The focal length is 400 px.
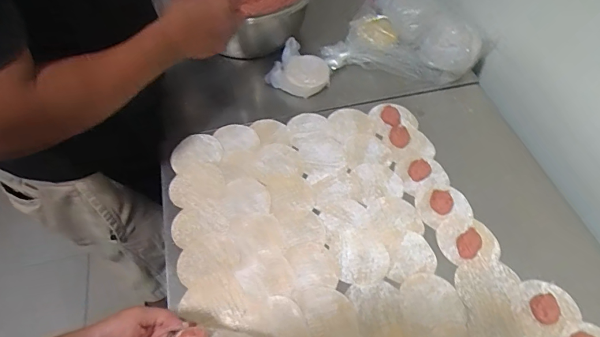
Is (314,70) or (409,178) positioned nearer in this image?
(409,178)

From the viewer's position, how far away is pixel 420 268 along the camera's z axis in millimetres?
562

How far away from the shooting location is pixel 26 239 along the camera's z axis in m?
1.62

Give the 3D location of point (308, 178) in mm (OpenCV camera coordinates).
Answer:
(14, 15, 653)

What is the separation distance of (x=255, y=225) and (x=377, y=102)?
0.34 metres

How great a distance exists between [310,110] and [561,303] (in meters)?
0.49

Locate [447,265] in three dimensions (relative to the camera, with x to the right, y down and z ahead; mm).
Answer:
(207, 135, 566)

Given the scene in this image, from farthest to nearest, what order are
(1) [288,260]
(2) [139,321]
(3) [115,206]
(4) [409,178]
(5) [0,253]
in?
(5) [0,253]
(3) [115,206]
(4) [409,178]
(1) [288,260]
(2) [139,321]

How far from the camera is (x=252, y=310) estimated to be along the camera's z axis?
52.8cm

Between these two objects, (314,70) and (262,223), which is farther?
(314,70)

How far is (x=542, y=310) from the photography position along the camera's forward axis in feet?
1.67

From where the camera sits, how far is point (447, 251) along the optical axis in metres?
0.58

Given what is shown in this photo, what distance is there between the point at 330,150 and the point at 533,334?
384mm

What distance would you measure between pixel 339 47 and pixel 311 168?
286 mm

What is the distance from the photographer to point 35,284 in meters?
1.67

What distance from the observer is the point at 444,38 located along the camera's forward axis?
0.76 m

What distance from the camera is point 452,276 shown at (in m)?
0.55

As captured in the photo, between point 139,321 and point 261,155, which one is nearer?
point 139,321

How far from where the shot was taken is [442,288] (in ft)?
1.78

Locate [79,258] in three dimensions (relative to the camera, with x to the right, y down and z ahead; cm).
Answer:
(-93.0, 38.1, 170.5)

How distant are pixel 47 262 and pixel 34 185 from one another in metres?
1.21

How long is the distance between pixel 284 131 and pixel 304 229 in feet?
0.64

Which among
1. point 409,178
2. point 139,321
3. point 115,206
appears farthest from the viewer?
point 115,206
